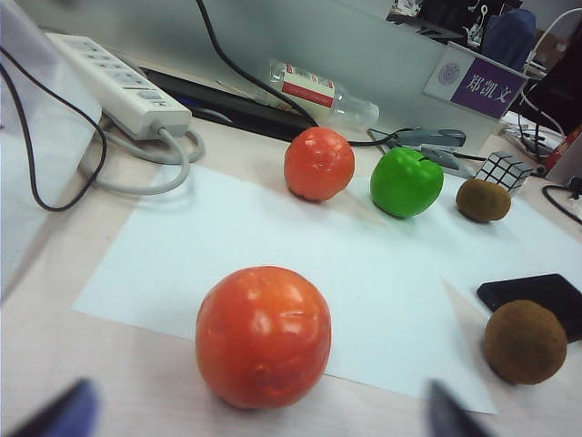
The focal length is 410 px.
Project the fingertip-to-power strip @ (118, 84) vector onto the approach axis: how long is it? Use a full sentence.
Measured along the approach axis, the fingertips are short of the power strip @ (118, 84) by 0.352 m.
Which way should the end effector shift to line up with the power strip @ (118, 84), left or right? Use a full sentence.
In this image, the power strip @ (118, 84) sits on the gripper's left.
